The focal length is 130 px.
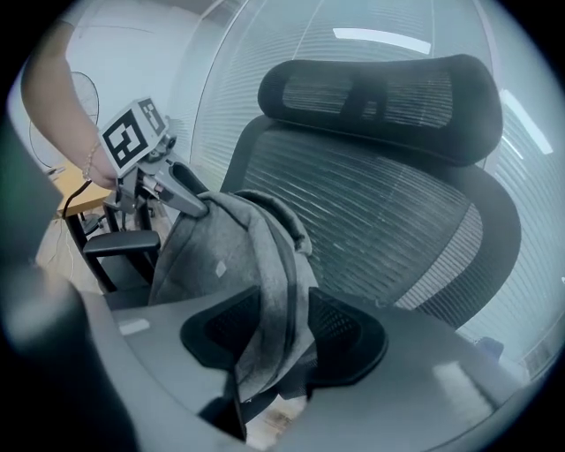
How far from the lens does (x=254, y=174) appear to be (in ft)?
0.985

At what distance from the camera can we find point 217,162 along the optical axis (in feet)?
1.619

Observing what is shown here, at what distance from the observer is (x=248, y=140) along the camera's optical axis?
11.75 inches

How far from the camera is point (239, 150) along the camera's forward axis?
0.311 meters

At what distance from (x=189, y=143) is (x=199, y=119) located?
15.3 centimetres

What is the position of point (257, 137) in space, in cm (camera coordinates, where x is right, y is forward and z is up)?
(-6.4, 28.6, 21.5)

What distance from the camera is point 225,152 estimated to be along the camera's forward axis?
0.455 metres

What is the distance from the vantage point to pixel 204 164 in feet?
1.790

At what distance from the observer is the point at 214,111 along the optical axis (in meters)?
0.447

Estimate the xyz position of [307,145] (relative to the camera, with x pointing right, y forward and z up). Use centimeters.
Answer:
(4.4, 22.3, 14.9)

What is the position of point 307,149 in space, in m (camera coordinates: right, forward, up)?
(0.044, 0.225, 0.140)

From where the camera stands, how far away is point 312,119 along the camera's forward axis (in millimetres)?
193

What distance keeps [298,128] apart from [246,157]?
149mm

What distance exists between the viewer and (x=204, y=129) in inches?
19.88
